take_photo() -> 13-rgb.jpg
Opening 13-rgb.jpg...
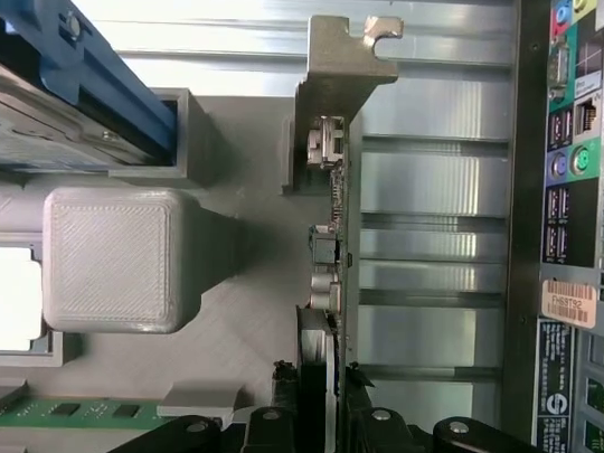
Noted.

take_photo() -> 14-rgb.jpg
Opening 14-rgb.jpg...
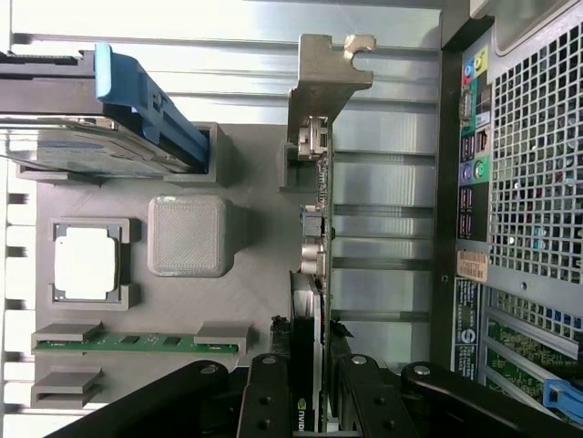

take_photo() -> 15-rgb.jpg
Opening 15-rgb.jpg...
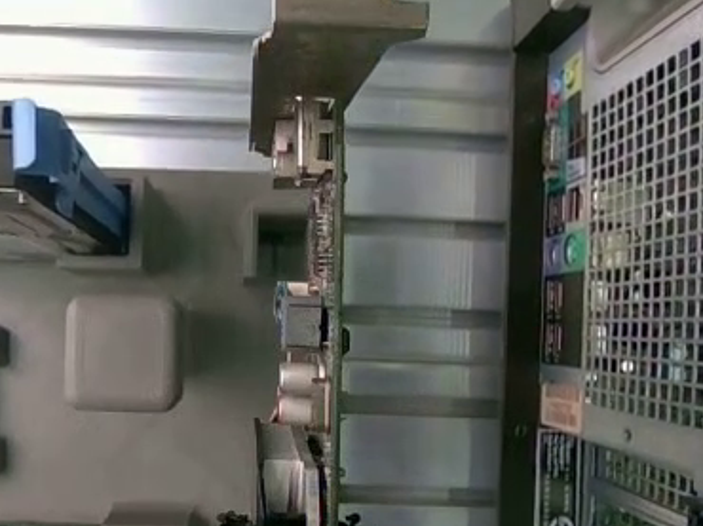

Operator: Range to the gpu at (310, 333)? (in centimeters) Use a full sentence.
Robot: The depth of the gpu at (310, 333) is 14.9 centimeters.
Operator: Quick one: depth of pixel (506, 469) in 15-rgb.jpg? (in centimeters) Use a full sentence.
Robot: Looking through the camera, pixel (506, 469) in 15-rgb.jpg is about 32.3 centimeters away.
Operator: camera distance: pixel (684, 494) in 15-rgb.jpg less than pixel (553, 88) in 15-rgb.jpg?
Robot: Yes
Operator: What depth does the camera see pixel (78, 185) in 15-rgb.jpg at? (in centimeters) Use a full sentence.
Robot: From where the picture was taken, pixel (78, 185) in 15-rgb.jpg is about 20.8 centimeters away.
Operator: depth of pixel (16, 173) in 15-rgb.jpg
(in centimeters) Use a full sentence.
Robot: The estimated depth of pixel (16, 173) in 15-rgb.jpg from the camera is 17.1 centimeters.
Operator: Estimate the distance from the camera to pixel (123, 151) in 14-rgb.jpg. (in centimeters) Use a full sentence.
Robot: The estimated depth of pixel (123, 151) in 14-rgb.jpg from the camera is 16.0 centimeters.
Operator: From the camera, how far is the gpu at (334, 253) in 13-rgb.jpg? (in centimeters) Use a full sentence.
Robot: The distance between the camera and the gpu at (334, 253) in 13-rgb.jpg comes out to 14.5 centimeters.
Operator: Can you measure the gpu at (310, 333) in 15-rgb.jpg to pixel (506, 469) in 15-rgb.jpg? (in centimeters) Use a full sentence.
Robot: Pixel (506, 469) in 15-rgb.jpg lies at a distance from the gpu at (310, 333) in 15-rgb.jpg of about 20.3 centimeters.
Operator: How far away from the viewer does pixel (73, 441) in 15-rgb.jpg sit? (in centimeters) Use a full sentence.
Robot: The distance between the camera and pixel (73, 441) in 15-rgb.jpg comes out to 30.8 centimeters.
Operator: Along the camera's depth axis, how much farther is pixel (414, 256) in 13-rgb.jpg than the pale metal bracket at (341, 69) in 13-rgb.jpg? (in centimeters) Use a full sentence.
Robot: The front-to-back separation from the pale metal bracket at (341, 69) in 13-rgb.jpg back to pixel (414, 256) in 13-rgb.jpg is 12.2 centimeters.
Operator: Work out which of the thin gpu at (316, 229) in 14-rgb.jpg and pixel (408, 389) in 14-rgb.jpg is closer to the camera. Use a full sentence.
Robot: Of the thin gpu at (316, 229) in 14-rgb.jpg and pixel (408, 389) in 14-rgb.jpg, the lower depth value goes to pixel (408, 389) in 14-rgb.jpg.
